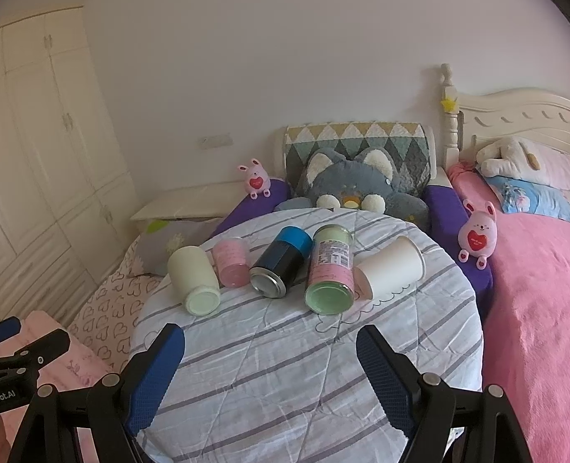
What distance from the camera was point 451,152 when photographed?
1001mm

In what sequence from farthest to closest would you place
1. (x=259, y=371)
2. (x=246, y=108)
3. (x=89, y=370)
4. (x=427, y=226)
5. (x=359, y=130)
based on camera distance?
1. (x=246, y=108)
2. (x=359, y=130)
3. (x=427, y=226)
4. (x=89, y=370)
5. (x=259, y=371)

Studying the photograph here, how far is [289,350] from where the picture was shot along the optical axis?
0.987ft

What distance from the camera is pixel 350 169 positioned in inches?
38.57

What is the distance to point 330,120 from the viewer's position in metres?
1.209

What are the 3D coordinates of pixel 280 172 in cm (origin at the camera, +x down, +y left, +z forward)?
(-28.6, 1.9, 121.8)

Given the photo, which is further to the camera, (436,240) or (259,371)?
(436,240)

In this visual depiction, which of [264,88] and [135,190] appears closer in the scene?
[264,88]

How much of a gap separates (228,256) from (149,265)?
1.031 metres

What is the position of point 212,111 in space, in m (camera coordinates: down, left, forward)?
(-0.730, 0.421, 1.380)

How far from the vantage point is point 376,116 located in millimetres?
1116

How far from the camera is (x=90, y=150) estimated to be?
1.474 metres

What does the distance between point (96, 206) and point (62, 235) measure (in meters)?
0.364

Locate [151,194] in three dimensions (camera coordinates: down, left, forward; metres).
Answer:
(-0.335, 1.104, 1.921)

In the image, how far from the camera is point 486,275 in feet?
1.653

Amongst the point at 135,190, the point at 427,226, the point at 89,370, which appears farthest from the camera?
the point at 135,190

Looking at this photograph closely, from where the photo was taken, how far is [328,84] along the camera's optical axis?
1.102 metres

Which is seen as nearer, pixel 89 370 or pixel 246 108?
pixel 89 370

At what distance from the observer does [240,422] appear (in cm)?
22.2

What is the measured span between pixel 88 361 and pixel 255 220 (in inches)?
29.35

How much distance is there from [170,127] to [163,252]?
0.898 metres

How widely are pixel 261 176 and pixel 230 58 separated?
0.756 meters

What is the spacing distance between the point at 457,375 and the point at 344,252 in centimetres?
23.1
